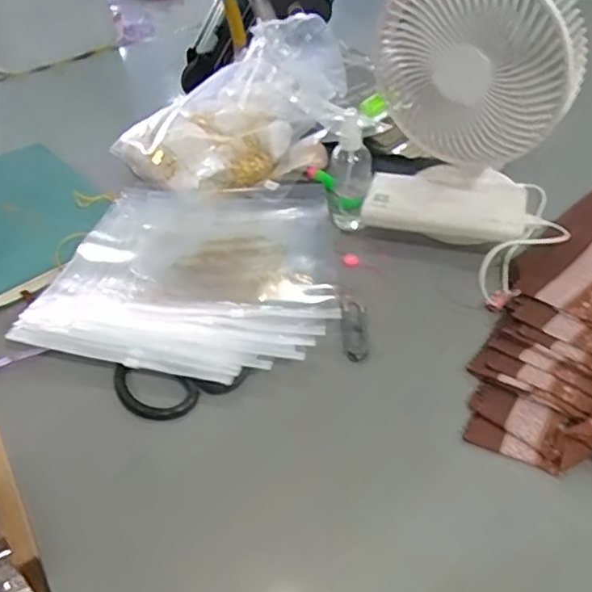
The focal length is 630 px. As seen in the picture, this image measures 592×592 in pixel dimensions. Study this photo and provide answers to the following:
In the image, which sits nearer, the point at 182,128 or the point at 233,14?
the point at 182,128

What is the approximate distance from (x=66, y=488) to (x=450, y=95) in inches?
19.09

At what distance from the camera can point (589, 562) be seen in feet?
1.483

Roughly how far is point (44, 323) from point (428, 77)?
423 millimetres

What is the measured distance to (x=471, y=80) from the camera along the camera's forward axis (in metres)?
0.575

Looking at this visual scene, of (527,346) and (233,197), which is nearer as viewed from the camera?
(527,346)

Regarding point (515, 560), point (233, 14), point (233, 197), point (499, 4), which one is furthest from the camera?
point (233, 14)

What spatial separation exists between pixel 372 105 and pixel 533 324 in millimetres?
422

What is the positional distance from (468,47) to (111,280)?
39.9 centimetres

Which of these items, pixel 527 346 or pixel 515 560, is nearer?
pixel 515 560

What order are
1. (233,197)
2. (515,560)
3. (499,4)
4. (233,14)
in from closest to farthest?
(515,560), (499,4), (233,197), (233,14)

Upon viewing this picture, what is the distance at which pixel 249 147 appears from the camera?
31.48 inches

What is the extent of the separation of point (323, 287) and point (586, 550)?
1.016ft

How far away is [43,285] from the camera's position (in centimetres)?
65.0

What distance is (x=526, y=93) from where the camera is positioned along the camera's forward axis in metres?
0.550

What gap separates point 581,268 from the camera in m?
0.600

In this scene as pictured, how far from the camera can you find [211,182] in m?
0.744

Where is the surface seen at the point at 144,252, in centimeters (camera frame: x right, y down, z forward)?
(-15.8, -4.6, 66.1)

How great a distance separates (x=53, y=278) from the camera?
0.646 meters

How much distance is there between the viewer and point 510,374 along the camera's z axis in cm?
51.7

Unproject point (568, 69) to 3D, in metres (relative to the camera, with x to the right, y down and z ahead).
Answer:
(0.223, -0.186, 0.515)

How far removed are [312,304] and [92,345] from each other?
201 millimetres

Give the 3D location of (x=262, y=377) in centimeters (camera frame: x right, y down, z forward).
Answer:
(-2.9, 7.1, 54.9)
